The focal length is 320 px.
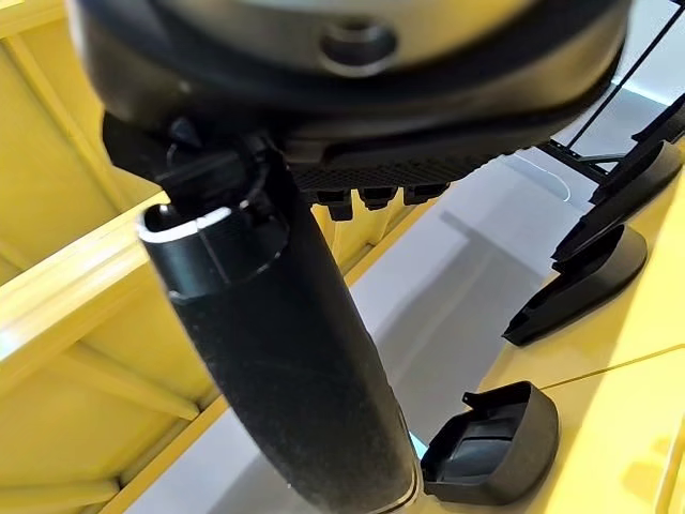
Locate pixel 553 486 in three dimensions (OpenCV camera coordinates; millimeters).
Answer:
(171, 179, 260)

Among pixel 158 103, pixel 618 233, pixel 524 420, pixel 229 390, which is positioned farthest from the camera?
pixel 618 233

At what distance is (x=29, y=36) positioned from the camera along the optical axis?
0.31 m

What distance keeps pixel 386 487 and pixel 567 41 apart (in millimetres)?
105

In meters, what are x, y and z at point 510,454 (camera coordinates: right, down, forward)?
(0.143, 0.161, 0.275)

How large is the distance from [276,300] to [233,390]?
0.080 feet

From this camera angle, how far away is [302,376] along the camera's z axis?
0.225 ft

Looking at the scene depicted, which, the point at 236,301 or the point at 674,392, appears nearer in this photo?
the point at 236,301

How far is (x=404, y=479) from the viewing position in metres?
0.09

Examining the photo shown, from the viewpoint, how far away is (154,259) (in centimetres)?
6.2

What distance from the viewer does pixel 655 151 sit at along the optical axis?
53.4 cm

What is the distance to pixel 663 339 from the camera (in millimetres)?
265

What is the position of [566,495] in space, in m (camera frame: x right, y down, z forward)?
(0.169, 0.174, 0.242)

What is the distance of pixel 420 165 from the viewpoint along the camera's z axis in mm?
64

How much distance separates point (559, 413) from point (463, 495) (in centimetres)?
12.5

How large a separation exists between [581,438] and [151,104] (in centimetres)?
36.2

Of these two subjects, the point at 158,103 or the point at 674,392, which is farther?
the point at 674,392

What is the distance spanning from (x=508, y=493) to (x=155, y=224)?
1.115 feet

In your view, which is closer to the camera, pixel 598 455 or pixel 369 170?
pixel 369 170

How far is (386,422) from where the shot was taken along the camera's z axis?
8.1 centimetres

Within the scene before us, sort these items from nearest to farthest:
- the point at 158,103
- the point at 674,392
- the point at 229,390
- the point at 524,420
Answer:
1. the point at 158,103
2. the point at 229,390
3. the point at 674,392
4. the point at 524,420

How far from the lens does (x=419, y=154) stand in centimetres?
5.9

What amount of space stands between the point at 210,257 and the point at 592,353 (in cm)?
42.3
